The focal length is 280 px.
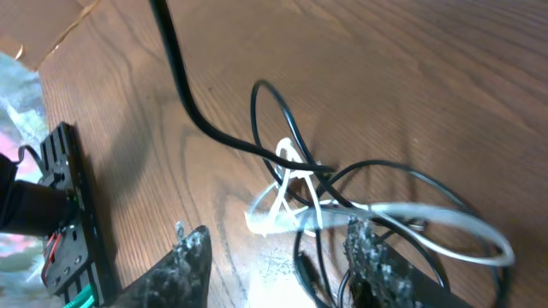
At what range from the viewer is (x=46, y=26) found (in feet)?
2.244

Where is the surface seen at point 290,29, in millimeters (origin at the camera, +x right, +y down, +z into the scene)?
(24, -157, 353)

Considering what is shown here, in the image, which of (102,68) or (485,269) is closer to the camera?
(485,269)

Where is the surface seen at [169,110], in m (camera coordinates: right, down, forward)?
(-0.147, -0.060, 0.398)

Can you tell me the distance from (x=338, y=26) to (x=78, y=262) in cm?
40.8

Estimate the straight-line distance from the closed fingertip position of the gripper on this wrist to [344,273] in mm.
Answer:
151

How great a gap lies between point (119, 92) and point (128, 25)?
18.4 centimetres

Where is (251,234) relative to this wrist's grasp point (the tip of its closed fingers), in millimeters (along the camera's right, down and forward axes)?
(-19, 44, 173)

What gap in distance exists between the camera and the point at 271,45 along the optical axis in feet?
1.170

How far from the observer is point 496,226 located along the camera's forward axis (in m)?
0.190

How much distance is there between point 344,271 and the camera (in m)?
0.220

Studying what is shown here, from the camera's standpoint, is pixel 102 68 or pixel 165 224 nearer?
pixel 165 224

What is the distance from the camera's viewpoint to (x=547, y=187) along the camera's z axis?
0.611 ft

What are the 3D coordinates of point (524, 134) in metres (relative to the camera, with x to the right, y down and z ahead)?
(0.187, -0.013, 0.203)

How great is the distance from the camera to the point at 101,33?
61.2 cm

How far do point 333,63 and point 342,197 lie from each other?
0.149 meters

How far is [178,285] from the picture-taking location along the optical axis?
6.3cm

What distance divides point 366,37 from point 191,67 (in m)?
0.251

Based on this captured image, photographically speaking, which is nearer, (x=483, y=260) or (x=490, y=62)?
(x=483, y=260)

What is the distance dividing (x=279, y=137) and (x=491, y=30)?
0.213 m

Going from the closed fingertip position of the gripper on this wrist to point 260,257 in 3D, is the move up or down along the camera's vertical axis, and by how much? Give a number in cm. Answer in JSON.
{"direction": "down", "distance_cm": 6.1}

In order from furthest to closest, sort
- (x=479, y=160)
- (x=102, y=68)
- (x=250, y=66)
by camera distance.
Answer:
(x=102, y=68), (x=250, y=66), (x=479, y=160)

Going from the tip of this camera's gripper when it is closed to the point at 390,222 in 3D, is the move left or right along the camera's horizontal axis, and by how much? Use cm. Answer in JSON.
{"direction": "right", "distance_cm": 9.4}

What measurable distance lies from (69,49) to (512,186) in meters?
0.850

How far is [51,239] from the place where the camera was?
1.151ft

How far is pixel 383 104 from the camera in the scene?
0.260 metres

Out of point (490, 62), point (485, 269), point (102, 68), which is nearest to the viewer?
point (485, 269)
